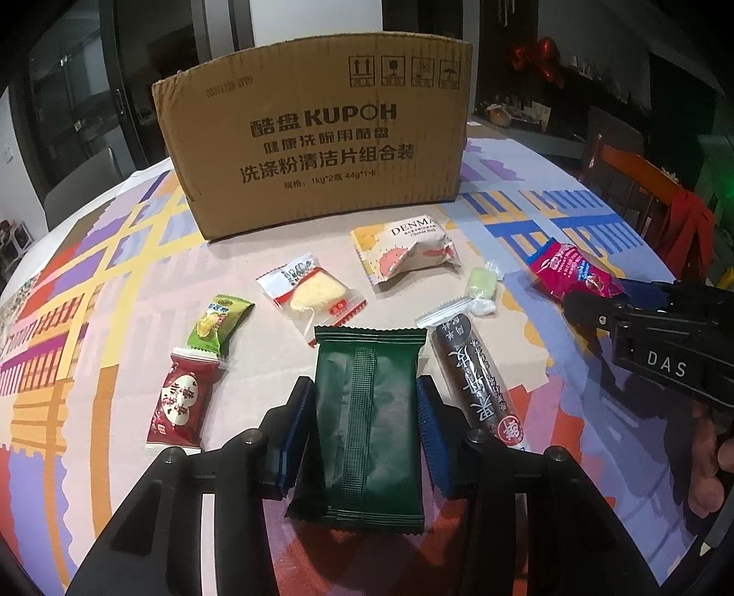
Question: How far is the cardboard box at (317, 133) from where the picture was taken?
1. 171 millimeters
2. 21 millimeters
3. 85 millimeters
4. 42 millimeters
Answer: 1

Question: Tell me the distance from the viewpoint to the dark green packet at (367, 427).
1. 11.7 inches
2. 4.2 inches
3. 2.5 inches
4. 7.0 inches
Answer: 2

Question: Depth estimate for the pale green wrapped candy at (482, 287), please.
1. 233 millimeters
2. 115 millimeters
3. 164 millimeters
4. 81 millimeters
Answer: 3

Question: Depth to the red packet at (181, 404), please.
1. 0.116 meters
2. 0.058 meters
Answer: 1

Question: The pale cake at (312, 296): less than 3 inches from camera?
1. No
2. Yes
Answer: 1

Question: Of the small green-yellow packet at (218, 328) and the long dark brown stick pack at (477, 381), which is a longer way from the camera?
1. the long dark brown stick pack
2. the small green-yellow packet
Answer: 2

